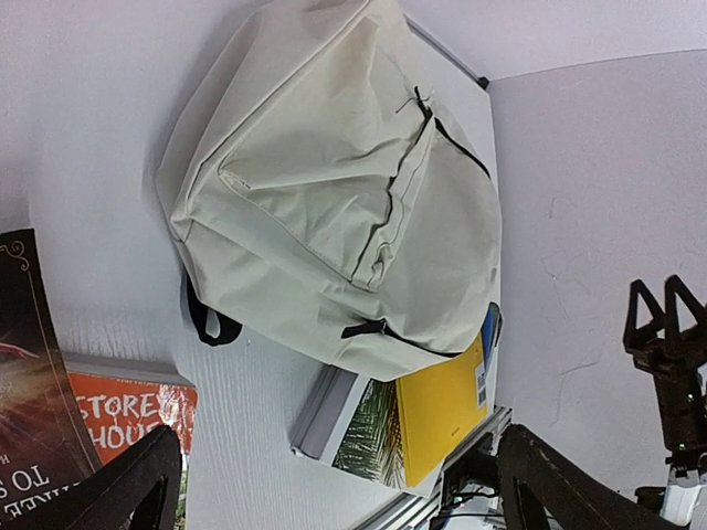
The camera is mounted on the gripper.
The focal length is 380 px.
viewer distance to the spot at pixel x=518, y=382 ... 73.4 centimeters
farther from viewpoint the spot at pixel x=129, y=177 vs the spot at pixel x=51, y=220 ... the spot at pixel x=129, y=177
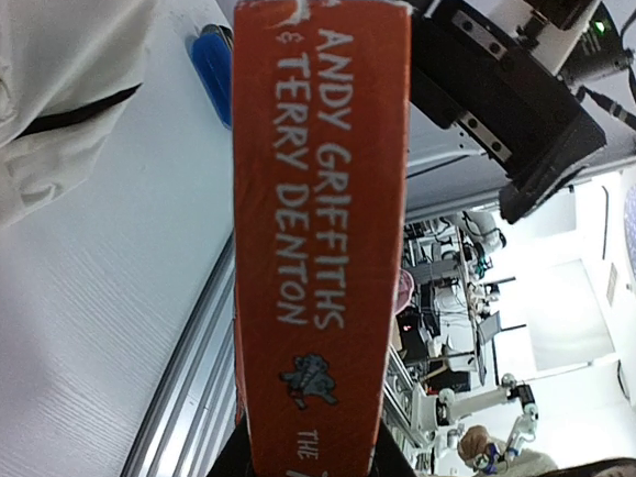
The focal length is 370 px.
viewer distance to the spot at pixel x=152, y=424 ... 30.0 centimeters
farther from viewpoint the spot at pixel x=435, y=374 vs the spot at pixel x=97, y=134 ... the spot at pixel x=435, y=374
